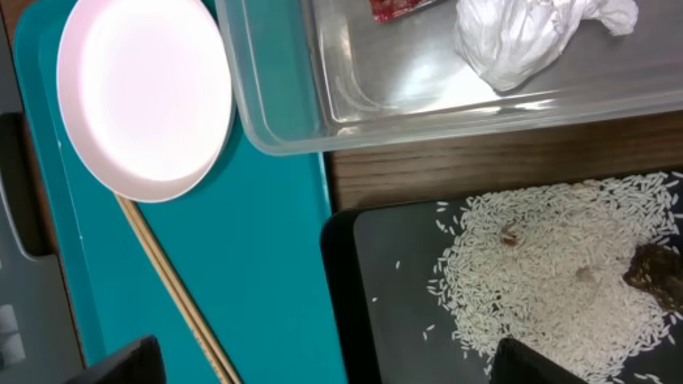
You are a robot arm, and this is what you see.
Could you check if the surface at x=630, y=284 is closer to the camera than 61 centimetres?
Yes
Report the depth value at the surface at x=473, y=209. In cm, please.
28.7 centimetres
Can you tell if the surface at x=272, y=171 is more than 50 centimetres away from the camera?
No
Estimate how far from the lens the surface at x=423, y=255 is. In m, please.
0.304 metres
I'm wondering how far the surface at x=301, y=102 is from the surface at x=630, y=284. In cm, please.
23.1 centimetres
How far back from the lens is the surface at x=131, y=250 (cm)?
40.3 centimetres
